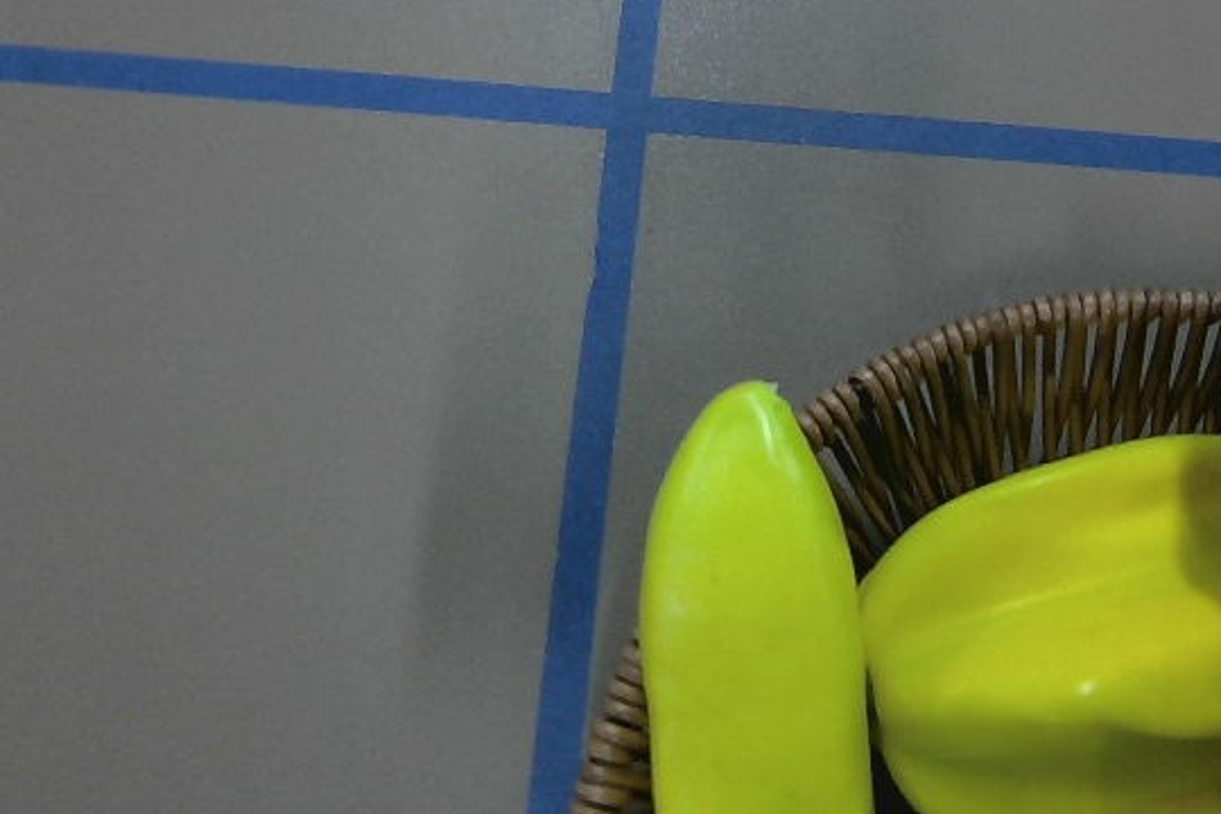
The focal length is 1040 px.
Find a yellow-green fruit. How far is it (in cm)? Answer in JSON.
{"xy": [751, 645], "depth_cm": 16.3}
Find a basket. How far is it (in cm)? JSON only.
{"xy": [1011, 387], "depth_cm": 21.6}
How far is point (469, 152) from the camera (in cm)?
26.0
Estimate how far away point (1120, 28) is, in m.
0.280
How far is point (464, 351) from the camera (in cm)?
24.5
